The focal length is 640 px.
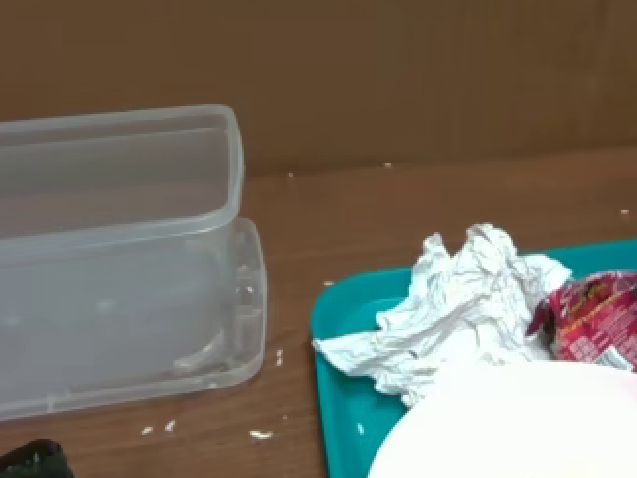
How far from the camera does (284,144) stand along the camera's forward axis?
2.042 ft

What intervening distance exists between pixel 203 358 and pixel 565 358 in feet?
0.673

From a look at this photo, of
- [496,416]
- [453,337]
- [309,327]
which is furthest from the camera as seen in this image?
[309,327]

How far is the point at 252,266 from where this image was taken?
1.546 feet

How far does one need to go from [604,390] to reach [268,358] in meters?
0.191

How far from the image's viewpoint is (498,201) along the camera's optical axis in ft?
1.784

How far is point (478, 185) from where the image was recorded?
0.575 m

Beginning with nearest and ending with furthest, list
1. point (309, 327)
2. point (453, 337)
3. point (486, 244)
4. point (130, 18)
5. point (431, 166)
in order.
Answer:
point (453, 337) < point (486, 244) < point (309, 327) < point (130, 18) < point (431, 166)

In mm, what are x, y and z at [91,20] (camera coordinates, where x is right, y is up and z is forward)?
(-189, 183, 559)

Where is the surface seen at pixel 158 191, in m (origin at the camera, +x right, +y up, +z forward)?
(-0.115, 0.034, 0.478)

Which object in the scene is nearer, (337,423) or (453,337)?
(337,423)

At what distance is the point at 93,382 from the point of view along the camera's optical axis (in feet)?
1.232

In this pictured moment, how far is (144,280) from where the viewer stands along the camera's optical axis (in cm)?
33.9

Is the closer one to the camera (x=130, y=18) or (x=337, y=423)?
(x=337, y=423)

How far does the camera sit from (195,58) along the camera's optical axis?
57.9 centimetres

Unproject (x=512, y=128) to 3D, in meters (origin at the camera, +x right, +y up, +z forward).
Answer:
(0.194, 0.110, 0.625)

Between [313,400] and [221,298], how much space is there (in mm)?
76

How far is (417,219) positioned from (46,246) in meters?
0.301

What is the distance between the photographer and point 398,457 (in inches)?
11.16

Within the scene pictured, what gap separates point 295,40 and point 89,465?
0.391 metres

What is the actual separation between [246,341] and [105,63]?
0.313 metres

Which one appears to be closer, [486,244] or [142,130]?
[486,244]

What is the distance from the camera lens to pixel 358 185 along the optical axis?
23.38 inches
